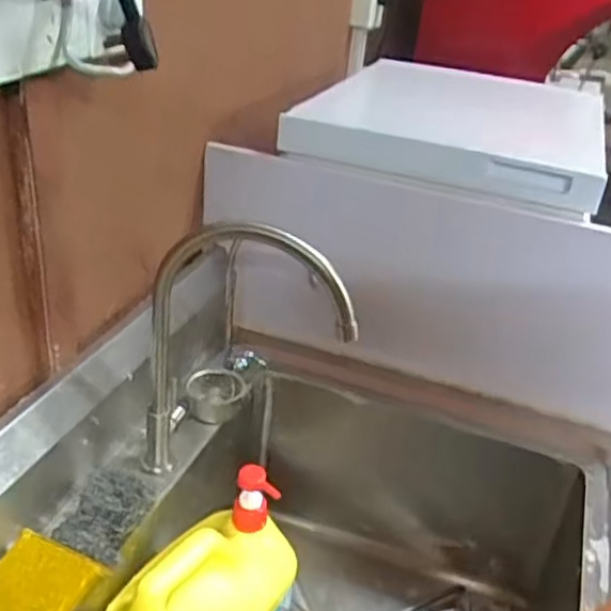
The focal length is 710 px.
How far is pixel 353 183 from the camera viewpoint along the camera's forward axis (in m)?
0.939

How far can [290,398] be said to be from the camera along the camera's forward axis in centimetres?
105.6

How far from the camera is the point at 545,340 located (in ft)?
3.255

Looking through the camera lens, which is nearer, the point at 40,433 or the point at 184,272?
the point at 40,433

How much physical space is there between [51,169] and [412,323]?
557 mm

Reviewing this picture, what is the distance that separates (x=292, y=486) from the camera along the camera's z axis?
109.5 centimetres

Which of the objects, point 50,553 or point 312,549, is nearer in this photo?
point 50,553

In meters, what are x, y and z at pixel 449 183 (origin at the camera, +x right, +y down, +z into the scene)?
(0.182, -0.155, 0.897)

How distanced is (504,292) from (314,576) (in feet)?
1.624

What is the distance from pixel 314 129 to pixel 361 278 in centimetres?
22.6

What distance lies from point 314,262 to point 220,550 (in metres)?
0.313

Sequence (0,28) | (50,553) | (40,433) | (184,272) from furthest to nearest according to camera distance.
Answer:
(184,272)
(40,433)
(50,553)
(0,28)

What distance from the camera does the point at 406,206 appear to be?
93.7 cm

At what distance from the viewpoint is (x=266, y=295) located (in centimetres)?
103.8

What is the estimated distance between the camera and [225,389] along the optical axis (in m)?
0.922

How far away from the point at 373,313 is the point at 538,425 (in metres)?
0.277

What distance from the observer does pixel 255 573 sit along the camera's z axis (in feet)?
2.399

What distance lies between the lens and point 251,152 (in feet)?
3.158

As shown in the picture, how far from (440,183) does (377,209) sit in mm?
94

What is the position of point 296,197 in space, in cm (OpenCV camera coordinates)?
(-1.2, -14.9, 97.0)

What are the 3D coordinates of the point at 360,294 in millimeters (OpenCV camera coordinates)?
(80, -16, 1027)

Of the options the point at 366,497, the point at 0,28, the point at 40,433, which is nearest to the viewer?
the point at 0,28

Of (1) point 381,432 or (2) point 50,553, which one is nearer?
(2) point 50,553
